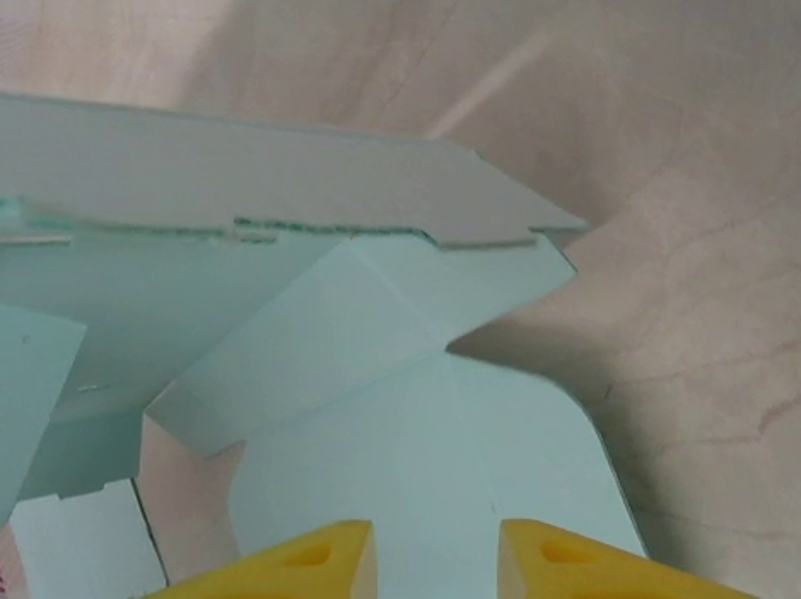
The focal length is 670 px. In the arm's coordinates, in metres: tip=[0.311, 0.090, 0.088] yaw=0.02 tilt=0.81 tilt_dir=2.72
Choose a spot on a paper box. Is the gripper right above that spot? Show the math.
Paper box: pixel (432, 437)
Where the gripper would land: (676, 418)
Offset right in the picture ≈ -0.073 m
Offset up in the picture ≈ -0.022 m
Picture right, in the arm's axes = (cos(yaw), sin(yaw)) = (cos(0.02), sin(0.02)) = (1.000, 0.020)
Picture up, in the arm's axes = (-sin(yaw), cos(yaw)) = (-0.020, 1.000)
Move = offset right · picture right + offset up · picture up = -0.073 · (1.000, 0.020) + (-0.022) · (-0.020, 1.000) = (-0.073, -0.023) m
Target = tip + move = (0.311, 0.090) + (-0.073, -0.023) = (0.238, 0.067) m
Length of the move = √((-0.073)² + (-0.023)²) = 0.077 m
Lined up (within 0.02 m)? 0.077 ≥ 0.02, so no
